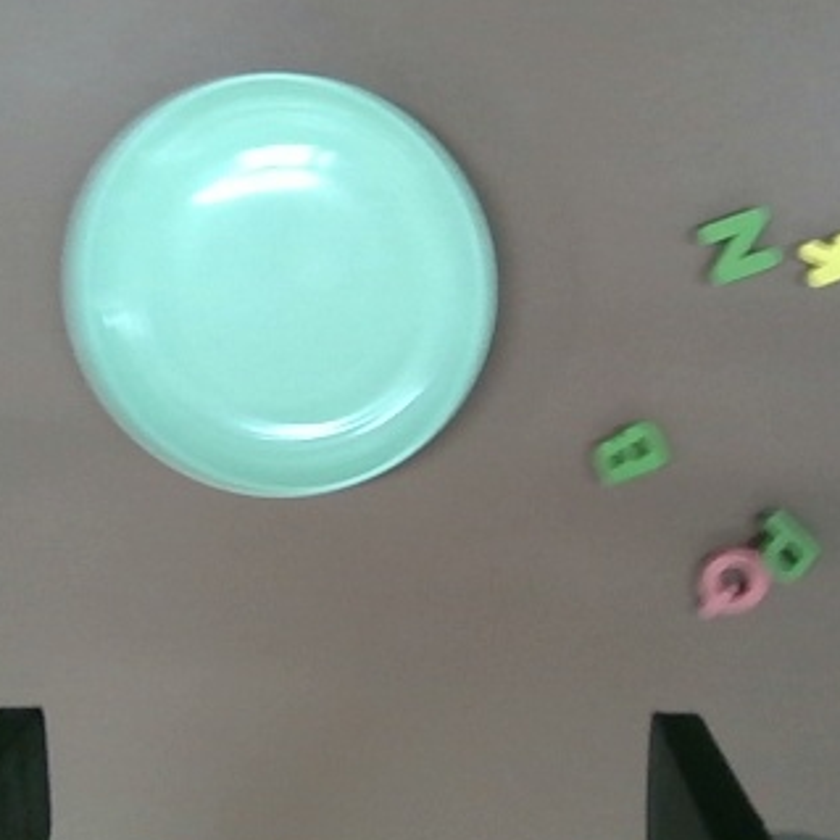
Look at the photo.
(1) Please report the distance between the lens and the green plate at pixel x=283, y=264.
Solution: 49.9 cm
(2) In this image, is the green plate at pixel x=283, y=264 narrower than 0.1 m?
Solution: No
